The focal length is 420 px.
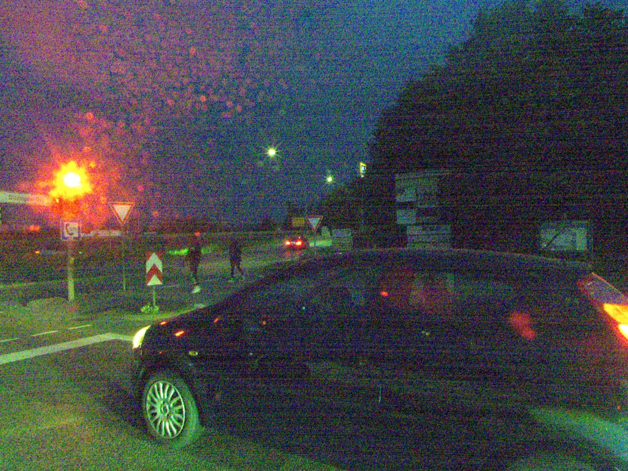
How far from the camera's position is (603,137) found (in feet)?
69.7

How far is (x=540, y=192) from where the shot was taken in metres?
19.9

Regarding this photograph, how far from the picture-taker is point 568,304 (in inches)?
79.4

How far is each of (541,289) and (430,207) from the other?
24.0m

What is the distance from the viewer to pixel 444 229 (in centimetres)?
2499

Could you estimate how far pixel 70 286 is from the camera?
1557 centimetres

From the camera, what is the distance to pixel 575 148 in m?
22.0

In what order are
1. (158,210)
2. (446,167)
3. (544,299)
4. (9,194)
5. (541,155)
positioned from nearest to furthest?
(544,299)
(158,210)
(9,194)
(541,155)
(446,167)

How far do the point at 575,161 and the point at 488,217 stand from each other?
5148 millimetres

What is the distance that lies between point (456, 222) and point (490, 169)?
4.30m

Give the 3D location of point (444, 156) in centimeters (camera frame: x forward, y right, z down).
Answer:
(2548, 768, -446)

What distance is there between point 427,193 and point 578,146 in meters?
7.51

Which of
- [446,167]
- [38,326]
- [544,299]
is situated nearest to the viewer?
[544,299]

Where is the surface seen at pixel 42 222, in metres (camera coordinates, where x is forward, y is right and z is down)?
(11.00, -7.53, -0.35)

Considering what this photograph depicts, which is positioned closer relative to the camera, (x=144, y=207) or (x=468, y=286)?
(x=468, y=286)

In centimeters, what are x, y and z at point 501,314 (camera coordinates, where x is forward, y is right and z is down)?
(323, 140, 57)

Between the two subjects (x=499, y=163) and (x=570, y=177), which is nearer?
(x=570, y=177)

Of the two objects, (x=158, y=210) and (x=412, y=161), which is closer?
(x=158, y=210)

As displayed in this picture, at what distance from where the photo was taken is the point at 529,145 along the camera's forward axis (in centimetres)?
1877

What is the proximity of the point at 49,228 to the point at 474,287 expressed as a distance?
39.5 ft

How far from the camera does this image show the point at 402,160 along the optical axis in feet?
97.1

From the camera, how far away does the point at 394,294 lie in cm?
242

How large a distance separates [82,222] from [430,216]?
22890 millimetres
